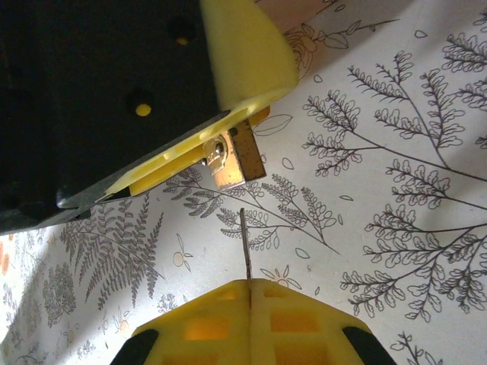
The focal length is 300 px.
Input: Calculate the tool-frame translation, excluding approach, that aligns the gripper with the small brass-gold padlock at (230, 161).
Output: Left: 0.2 in; up: 1.6 in.
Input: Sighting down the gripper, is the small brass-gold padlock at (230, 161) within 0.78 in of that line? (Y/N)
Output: N.
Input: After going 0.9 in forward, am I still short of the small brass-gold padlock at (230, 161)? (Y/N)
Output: N.
